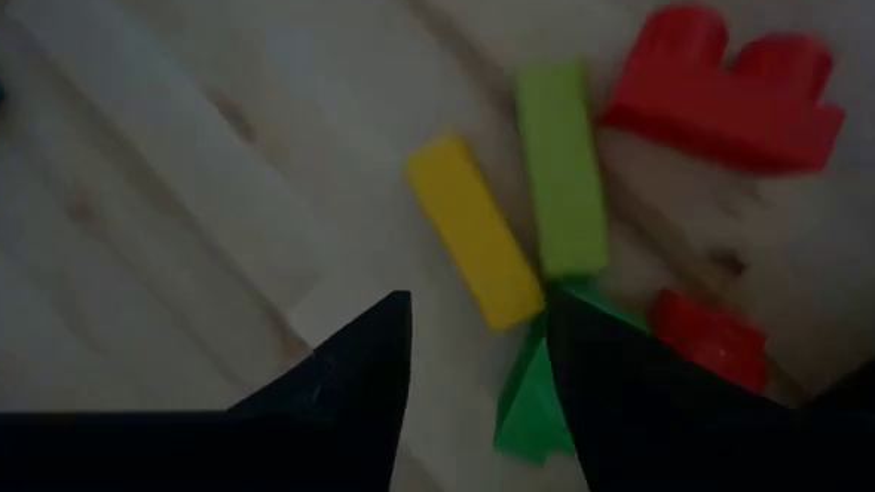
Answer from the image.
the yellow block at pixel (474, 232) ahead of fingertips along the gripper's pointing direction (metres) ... 0.069
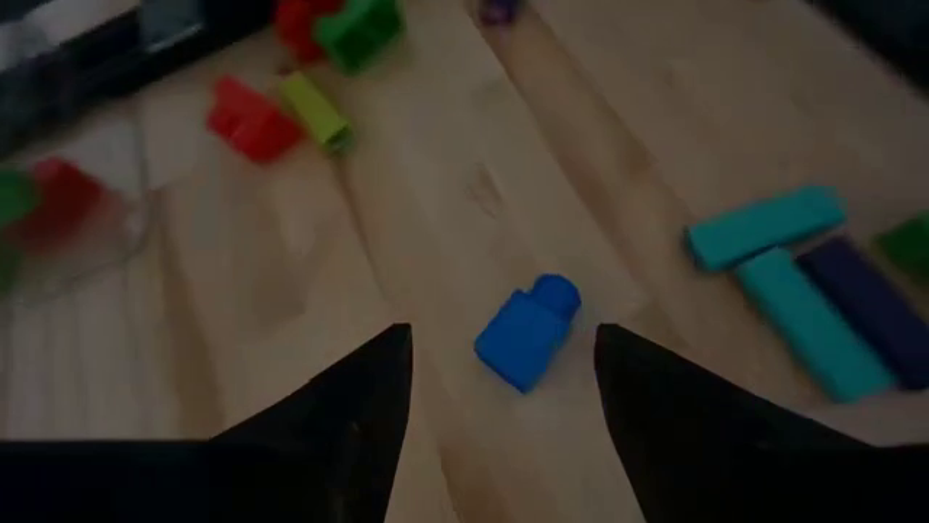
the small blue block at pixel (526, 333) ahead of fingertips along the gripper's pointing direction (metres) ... 0.112
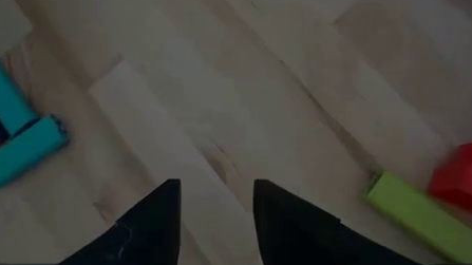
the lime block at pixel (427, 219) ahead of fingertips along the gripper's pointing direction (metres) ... 0.091
